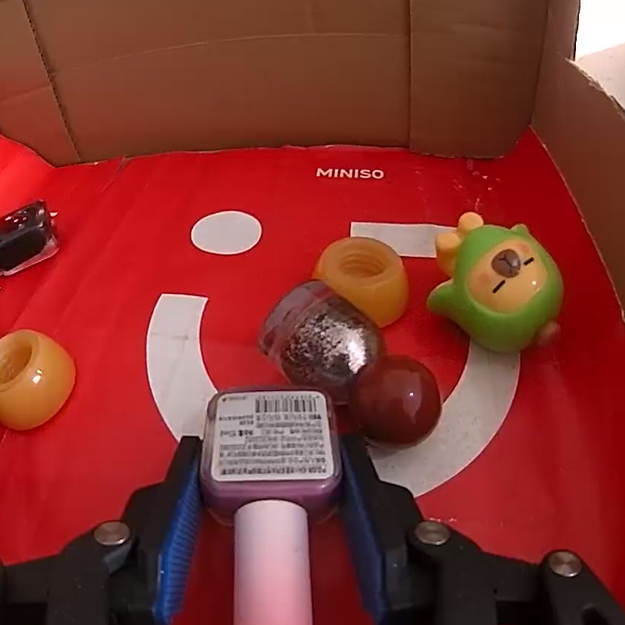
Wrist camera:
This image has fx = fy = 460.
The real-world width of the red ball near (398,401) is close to 26 mm.
